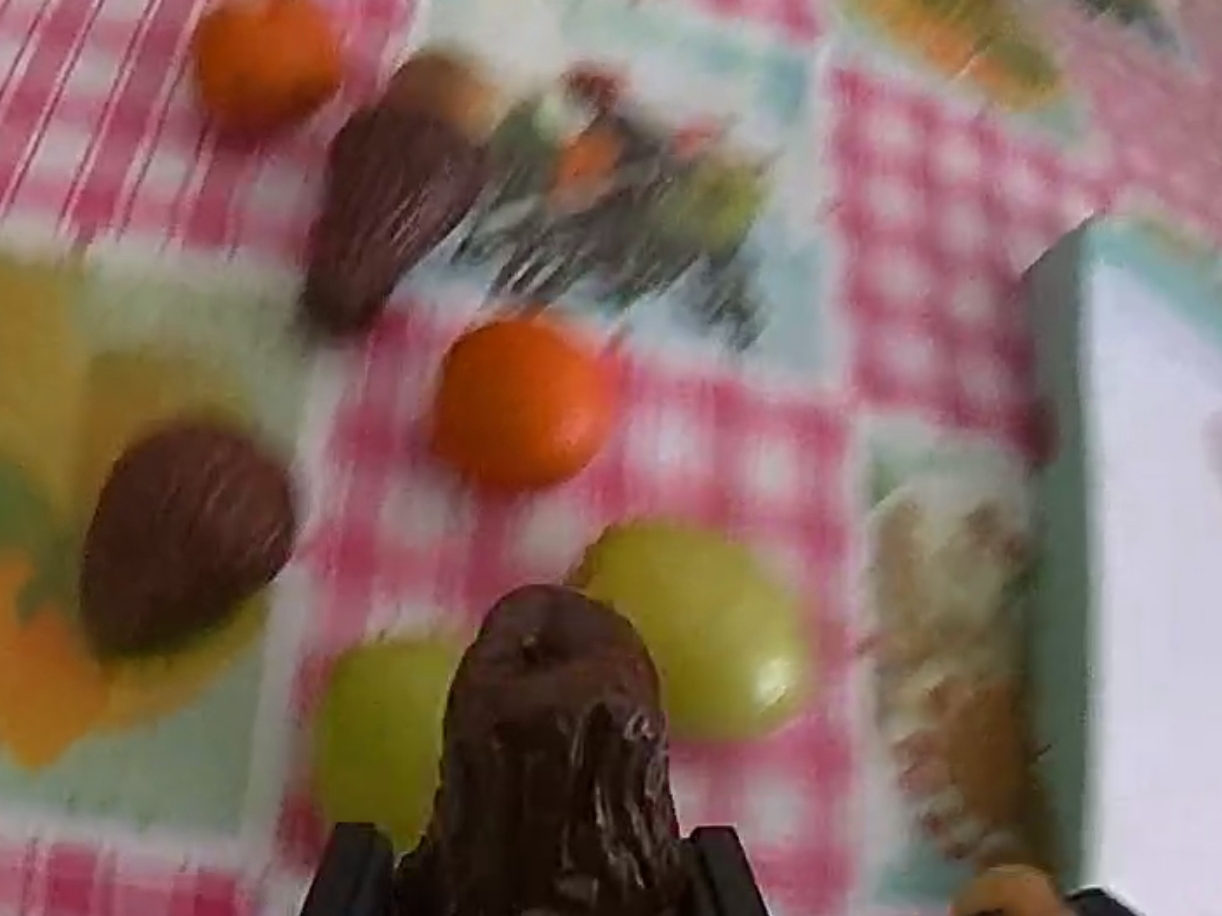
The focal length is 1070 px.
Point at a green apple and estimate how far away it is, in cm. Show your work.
Pixel: (720, 623)
Edge pixels: (635, 521), (775, 726)
Size in the image = √((775 − 635)² + (726 − 521)²) = 248 px
True size ≈ 4.7 cm
Depth = focal length × true size ÷ size in the image = 1070 × 4.7 ÷ 248 = 20.3 cm
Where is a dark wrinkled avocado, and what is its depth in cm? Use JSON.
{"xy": [546, 873], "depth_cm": 9.9}
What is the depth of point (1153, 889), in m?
0.241
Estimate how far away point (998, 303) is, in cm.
29.2
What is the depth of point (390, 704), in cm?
17.0
